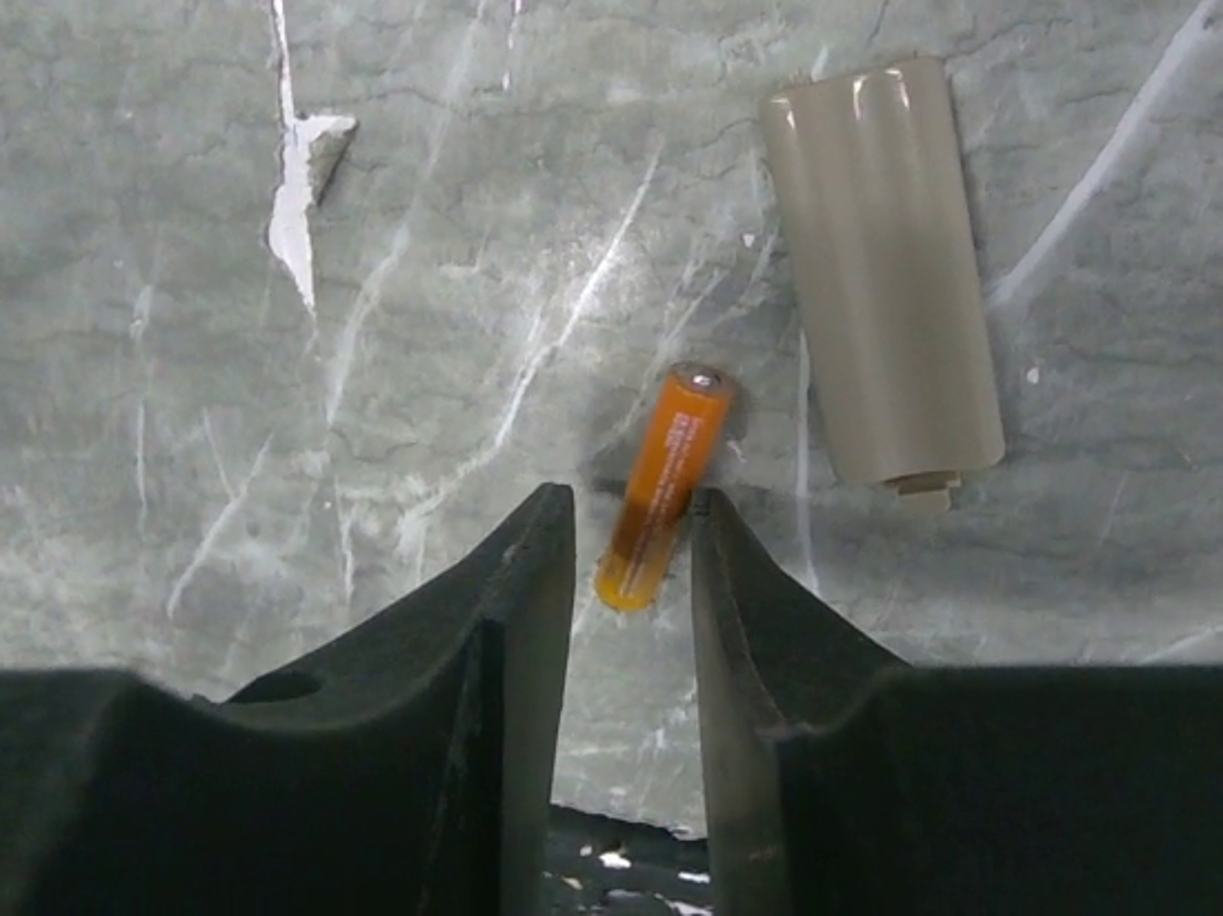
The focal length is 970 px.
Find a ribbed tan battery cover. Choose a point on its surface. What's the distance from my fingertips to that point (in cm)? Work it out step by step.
Where the fingertips would meet: pixel (627, 499), depth ~ 14.9 cm
Ribbed tan battery cover: pixel (859, 127), depth ~ 12.3 cm
Forward = object depth - fingertip depth = 12.3 - 14.9 = -2.6 cm
Right of the fingertips ~ 3.1 cm
Down from the fingertips ~ -5.1 cm
Straight-line distance = sqrt(forward**2 + right**2 + down**2) = sqrt((-2.6)**2 + 3.1**2 + (-5.1)**2) = 6.5 cm
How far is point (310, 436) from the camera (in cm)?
16.8
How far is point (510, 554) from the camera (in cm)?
10.8
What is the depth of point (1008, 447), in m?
0.14
